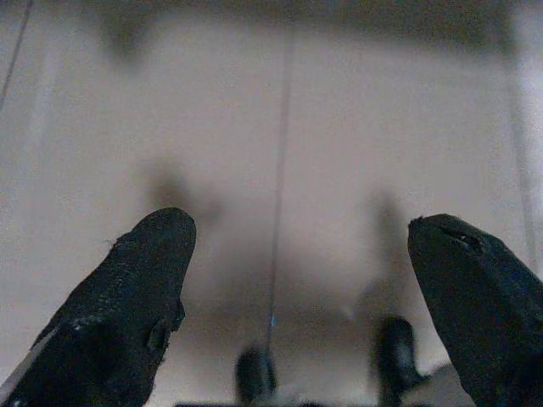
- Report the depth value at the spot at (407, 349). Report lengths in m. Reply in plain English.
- The camera sees the spot at (407, 349) at a depth of 0.601 metres.
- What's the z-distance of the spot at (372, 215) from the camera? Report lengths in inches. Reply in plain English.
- From where the picture was taken, the spot at (372, 215) is about 27.5 inches away.
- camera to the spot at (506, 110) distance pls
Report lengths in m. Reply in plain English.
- From the viewpoint of this photo, the spot at (506, 110) is 0.822 metres away.
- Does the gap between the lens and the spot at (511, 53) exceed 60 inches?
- nope
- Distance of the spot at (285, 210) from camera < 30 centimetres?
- nope
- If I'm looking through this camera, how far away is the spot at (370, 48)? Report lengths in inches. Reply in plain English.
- The spot at (370, 48) appears at a camera distance of 32.1 inches.
